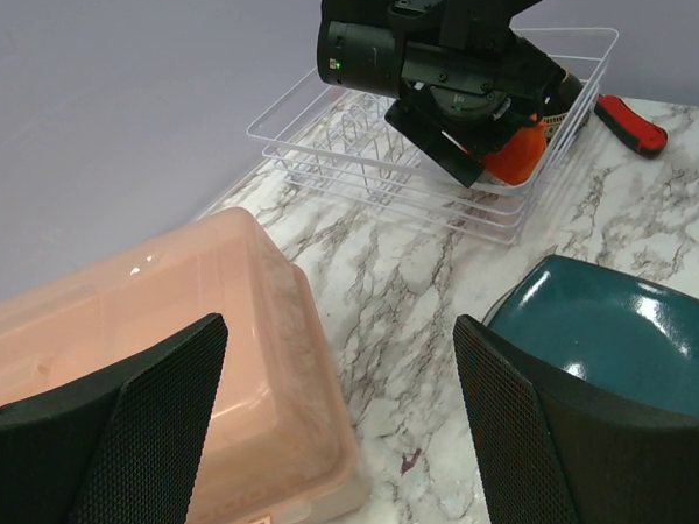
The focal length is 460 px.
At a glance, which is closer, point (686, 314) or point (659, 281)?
point (686, 314)

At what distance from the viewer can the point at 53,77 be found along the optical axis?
552 millimetres

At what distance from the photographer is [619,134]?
0.581 metres

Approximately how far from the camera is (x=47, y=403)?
79 mm

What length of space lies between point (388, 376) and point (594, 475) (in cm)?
41.4

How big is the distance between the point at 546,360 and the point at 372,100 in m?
0.594

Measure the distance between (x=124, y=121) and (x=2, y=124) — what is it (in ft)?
0.446

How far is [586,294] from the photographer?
419mm

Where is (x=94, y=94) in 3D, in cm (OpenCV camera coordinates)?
(-32.7, -21.5, 59.0)

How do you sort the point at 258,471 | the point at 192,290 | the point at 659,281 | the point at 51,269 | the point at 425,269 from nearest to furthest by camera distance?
the point at 258,471
the point at 192,290
the point at 659,281
the point at 425,269
the point at 51,269

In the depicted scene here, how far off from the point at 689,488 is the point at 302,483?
0.286 meters

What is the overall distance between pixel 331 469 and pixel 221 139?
0.590m

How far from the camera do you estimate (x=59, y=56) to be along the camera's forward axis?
21.64 inches

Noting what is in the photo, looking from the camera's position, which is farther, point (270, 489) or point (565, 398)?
point (270, 489)

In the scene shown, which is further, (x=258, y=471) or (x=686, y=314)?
(x=686, y=314)

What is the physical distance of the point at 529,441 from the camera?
8.3cm

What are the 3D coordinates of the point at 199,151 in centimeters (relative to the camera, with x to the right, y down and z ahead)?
(-23.5, -17.3, 72.2)

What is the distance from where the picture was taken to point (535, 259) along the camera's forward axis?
1.657ft

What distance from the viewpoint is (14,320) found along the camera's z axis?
0.350 meters

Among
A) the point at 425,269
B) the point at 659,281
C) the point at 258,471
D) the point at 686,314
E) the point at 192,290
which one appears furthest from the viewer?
the point at 425,269

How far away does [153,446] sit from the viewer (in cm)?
9.7

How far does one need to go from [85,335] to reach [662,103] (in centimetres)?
72.6

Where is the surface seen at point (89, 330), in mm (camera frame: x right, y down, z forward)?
(-184, 48, 323)
